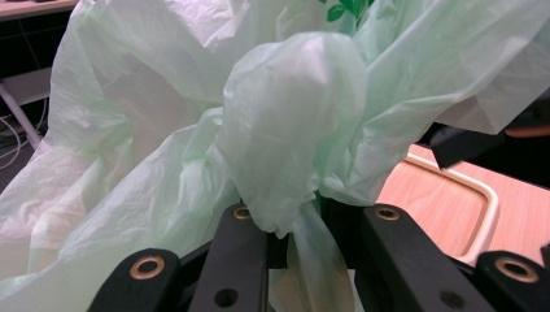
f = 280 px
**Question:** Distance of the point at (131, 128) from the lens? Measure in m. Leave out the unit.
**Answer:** 0.166

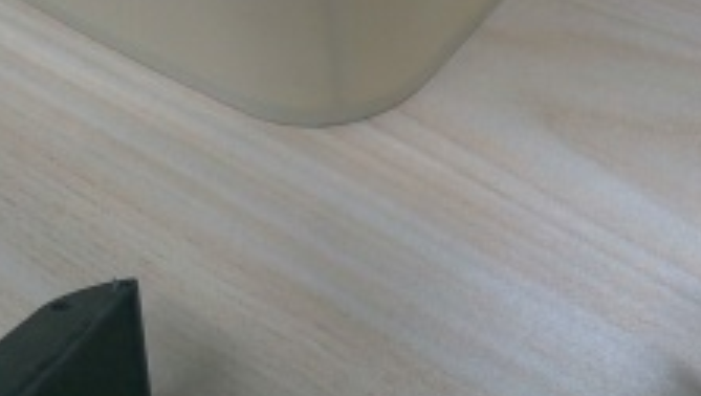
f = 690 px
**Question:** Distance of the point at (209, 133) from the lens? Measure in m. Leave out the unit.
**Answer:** 0.129

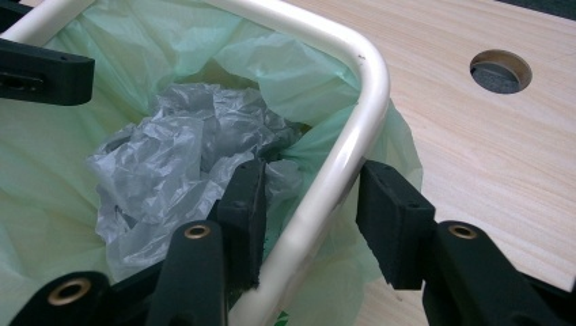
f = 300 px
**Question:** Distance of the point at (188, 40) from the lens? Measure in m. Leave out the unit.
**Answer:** 0.140

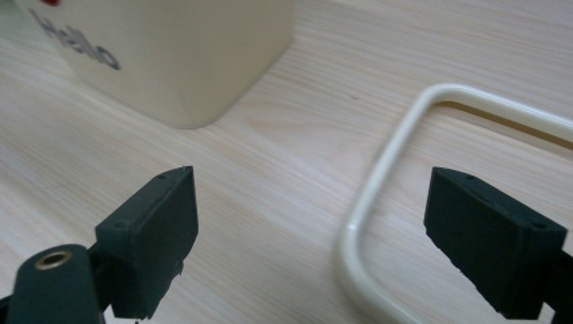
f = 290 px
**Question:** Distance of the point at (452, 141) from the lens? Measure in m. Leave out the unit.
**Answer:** 0.189

